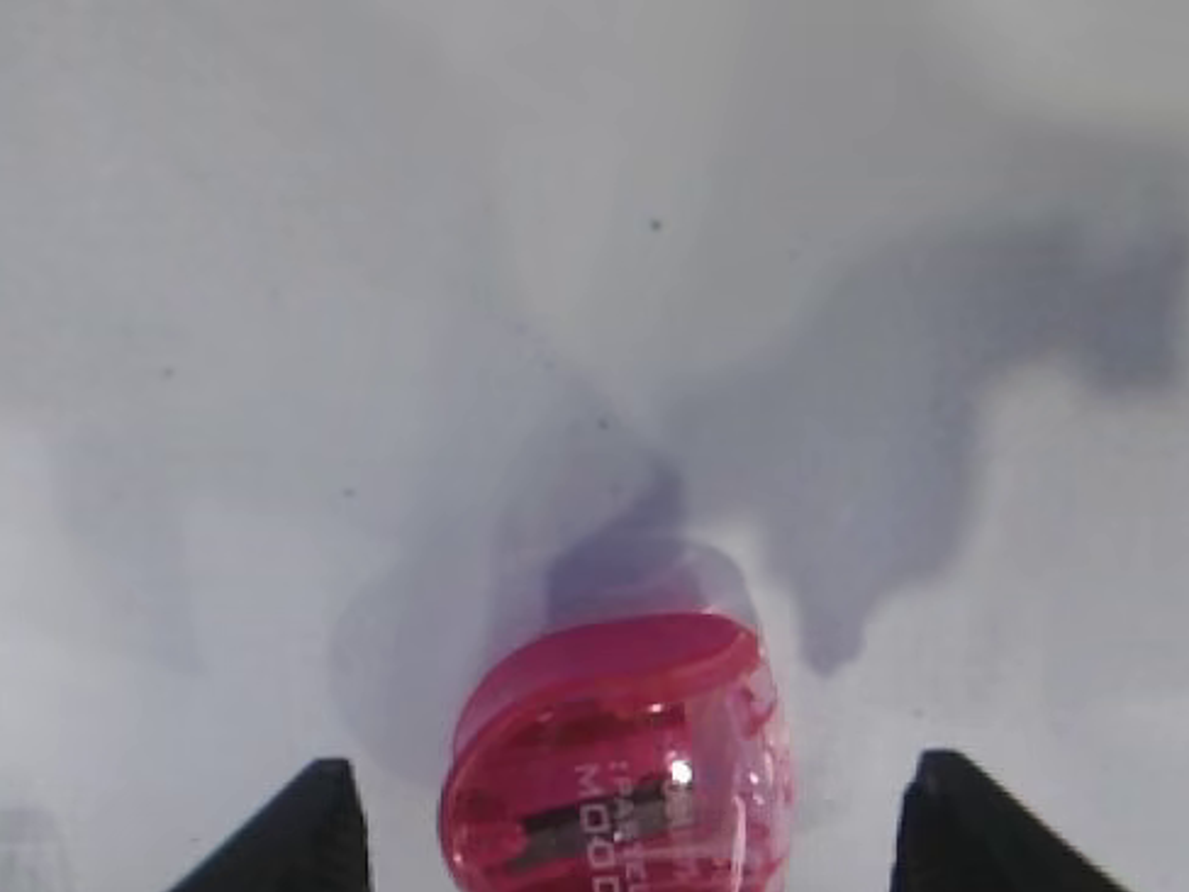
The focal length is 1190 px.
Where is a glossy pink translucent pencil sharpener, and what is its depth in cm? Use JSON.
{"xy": [615, 790], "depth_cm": 13.4}
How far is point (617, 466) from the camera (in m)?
0.139
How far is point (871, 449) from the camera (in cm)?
14.0
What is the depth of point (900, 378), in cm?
13.7
